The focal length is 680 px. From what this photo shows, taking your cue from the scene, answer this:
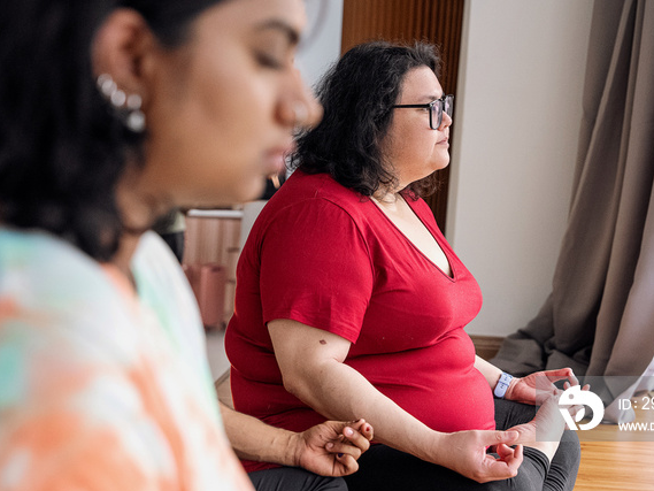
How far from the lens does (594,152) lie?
3108 mm

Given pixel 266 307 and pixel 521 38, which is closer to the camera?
pixel 266 307

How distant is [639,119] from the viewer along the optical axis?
279 centimetres

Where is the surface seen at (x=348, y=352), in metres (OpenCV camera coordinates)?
(0.04, 0.21, 1.36)

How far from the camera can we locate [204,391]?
1.65 feet

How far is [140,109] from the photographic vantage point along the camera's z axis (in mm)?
441

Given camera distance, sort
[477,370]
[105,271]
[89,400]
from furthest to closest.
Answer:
[477,370]
[105,271]
[89,400]

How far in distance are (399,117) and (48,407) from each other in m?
1.29

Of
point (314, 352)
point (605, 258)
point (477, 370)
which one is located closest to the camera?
point (314, 352)

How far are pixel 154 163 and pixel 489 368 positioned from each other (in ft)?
4.54

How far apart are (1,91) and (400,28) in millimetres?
3963

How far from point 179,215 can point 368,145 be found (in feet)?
3.18

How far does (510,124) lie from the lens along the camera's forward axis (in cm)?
350

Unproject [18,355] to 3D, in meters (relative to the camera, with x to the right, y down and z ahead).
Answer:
(-0.15, 0.06, 0.35)

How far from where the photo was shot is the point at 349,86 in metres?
1.55

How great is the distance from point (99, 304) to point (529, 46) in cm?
342

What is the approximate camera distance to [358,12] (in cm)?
412

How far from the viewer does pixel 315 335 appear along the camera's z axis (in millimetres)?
1259

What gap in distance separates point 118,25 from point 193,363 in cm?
26

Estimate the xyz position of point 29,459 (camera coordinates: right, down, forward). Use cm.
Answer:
(-15, 11, 34)

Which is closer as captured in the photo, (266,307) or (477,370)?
(266,307)

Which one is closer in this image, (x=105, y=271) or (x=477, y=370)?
(x=105, y=271)

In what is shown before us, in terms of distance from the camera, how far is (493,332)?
142 inches
